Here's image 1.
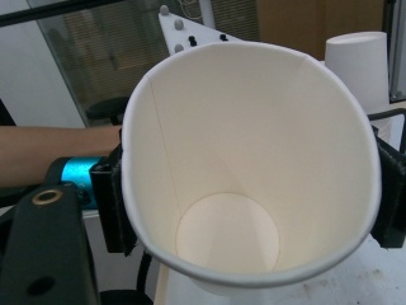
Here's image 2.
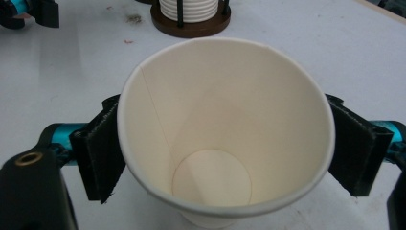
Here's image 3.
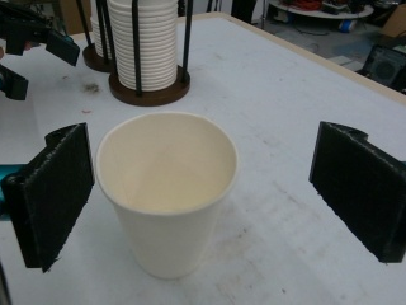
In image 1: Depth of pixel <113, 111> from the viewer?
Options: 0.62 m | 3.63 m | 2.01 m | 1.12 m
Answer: 2.01 m
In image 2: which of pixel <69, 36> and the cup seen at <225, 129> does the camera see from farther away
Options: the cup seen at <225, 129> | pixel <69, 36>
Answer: pixel <69, 36>
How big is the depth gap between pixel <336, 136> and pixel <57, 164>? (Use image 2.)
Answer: 0.02 m.
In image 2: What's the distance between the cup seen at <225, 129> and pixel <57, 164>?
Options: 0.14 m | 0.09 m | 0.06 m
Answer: 0.09 m
